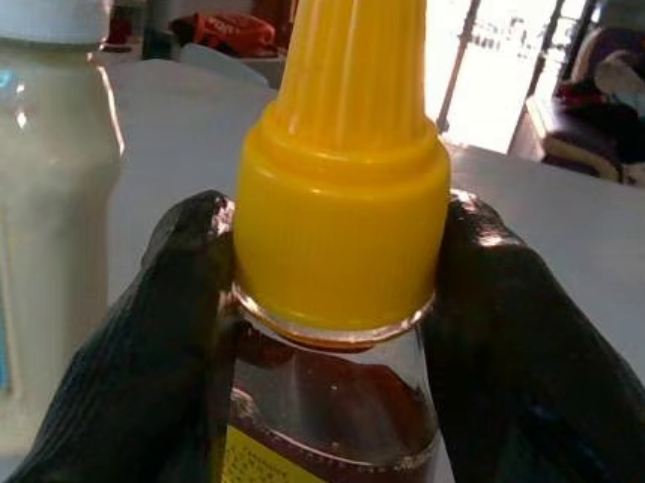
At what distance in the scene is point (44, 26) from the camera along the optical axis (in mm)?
133

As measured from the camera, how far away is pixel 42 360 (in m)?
0.158

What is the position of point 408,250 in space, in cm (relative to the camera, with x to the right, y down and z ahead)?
(1.0, 0.1, 7.3)

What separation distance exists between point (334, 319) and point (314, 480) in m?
0.029

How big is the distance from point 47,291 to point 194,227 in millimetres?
90

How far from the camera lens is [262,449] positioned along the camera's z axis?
0.299 ft

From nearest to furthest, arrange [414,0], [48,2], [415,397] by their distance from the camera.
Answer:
1. [414,0]
2. [415,397]
3. [48,2]

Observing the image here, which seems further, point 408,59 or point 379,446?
point 379,446

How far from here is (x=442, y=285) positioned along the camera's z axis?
0.081m

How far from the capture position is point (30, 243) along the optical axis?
14.4 centimetres

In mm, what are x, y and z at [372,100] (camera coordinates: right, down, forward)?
(5, -16, 68)

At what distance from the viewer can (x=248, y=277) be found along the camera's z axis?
0.080 m

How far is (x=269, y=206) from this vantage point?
0.238 feet

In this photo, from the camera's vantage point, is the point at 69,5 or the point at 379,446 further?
the point at 69,5

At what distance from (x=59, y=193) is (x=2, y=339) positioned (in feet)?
0.141

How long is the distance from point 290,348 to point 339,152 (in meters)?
0.028

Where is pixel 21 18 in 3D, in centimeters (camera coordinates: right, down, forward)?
(-6.9, -5.1, 13.2)

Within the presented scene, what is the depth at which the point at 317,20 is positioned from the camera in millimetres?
67

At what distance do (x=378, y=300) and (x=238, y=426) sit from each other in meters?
0.032

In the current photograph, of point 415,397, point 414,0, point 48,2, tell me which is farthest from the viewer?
point 48,2

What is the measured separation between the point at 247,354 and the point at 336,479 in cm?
2.3

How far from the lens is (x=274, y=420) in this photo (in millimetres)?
88

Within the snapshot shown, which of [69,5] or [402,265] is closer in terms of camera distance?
[402,265]
